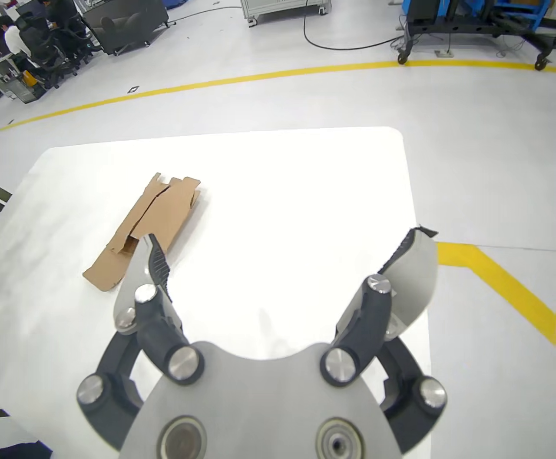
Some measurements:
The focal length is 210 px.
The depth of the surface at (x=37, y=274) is 0.402 m.
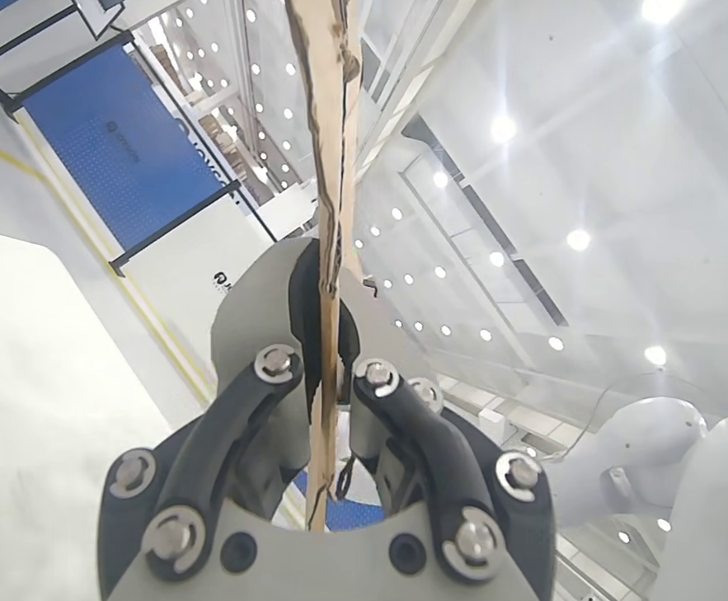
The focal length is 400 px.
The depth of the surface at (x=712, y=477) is 0.350 m.
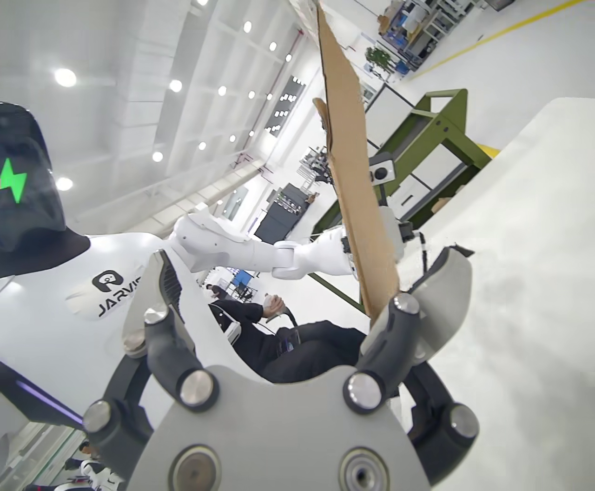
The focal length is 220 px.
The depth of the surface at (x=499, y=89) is 1.740 m.
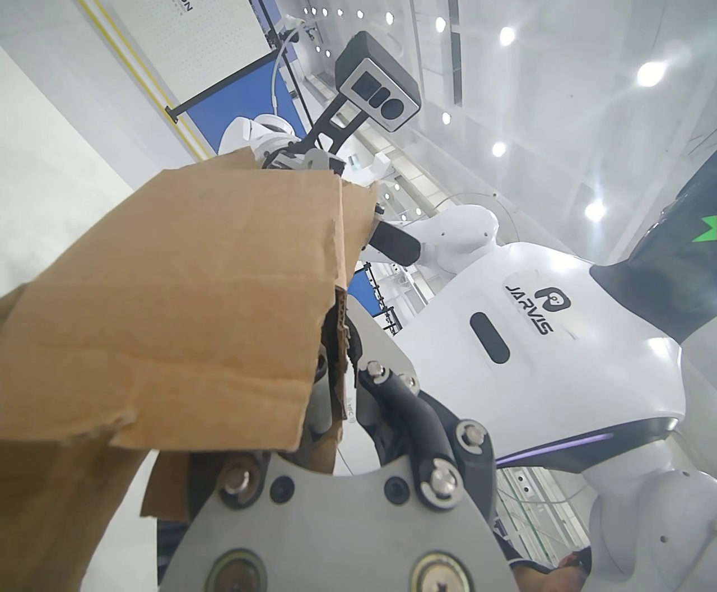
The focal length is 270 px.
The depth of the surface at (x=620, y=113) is 2.726 m.
